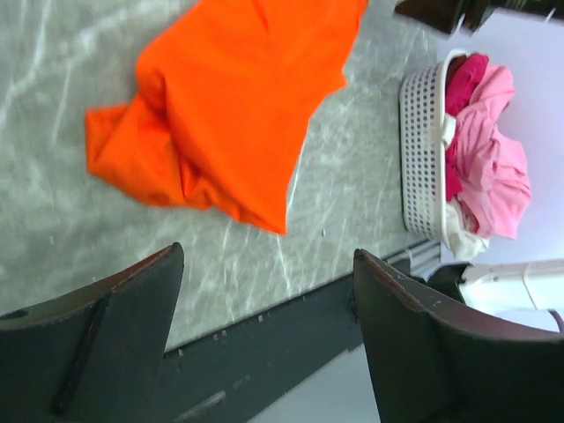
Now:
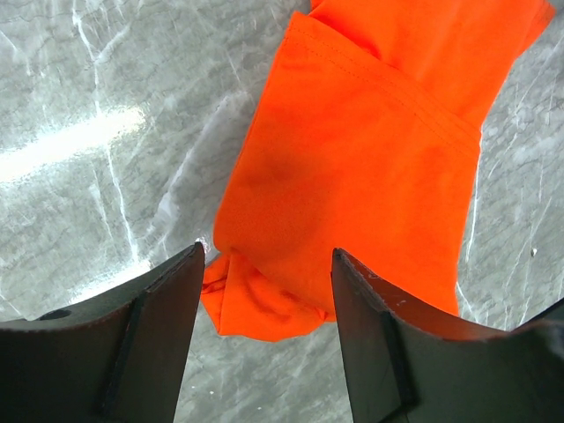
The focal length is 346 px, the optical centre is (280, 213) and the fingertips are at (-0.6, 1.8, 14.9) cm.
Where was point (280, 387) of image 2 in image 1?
[122, 263]
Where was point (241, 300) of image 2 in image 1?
[129, 142]
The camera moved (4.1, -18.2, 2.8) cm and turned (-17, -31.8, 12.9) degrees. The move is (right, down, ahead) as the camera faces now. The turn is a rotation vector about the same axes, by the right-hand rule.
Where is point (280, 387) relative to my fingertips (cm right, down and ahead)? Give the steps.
Same point in image 1: (122, 263)
Lens distortion: small
With the camera's turn undone = (122, 263) rotated by (17, 31.8, -12.9) degrees = (326, 168)
Disparity in y = 168 − 387 = -219 px
Pixels from centre = 168 − 213 = -45 px
Depth = (focal length × move down − pixels from centre × move ahead) / disparity = (346 × (-18.2) − (-45) × 2.8) / (-219) = (-6297.2 − (-126)) / (-219) = -6171.2 / (-219) = 28.2 cm
Right of the camera = (x − centre x) × depth / focal length = (280 − 280) × 28.2 / 346 = 0.0 cm
Down from the camera = (y − centre y) × depth / focal length = (387 − 213) × 28.2 / 346 = 14.2 cm
From the fingertips = (right, down, depth) − fingertips = (0.0, 14.2, 28.2) − (-0.6, 1.8, 14.9) = (0.6, 12.4, 13.3) cm
Would the fingertips close on that exact spot? no
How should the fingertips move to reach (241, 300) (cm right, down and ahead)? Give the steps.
Same point in image 1: (129, 142)
Lens distortion: small
With the camera's turn undone = (129, 142) rotated by (17, 31.8, -12.9) degrees = (301, 51)
Disparity in y = 51 − 300 = -249 px
Pixels from centre = 51 − 213 = -162 px
Depth = (focal length × move down − pixels from centre × move ahead) / disparity = (346 × (-18.2) − (-162) × 2.8) / (-249) = (-6297.2 − (-453.6)) / (-249) = -5843.6 / (-249) = 23.5 cm
Right of the camera = (x − centre x) × depth / focal length = (241 − 280) × 23.5 / 346 = -2.6 cm
Down from the camera = (y − centre y) × depth / focal length = (300 − 213) × 23.5 / 346 = 5.9 cm
From the fingertips = (right, down, depth) − fingertips = (-2.6, 5.9, 23.5) − (-0.6, 1.8, 14.9) = (-2.0, 4.1, 8.6) cm
Would the fingertips close on that exact spot? no
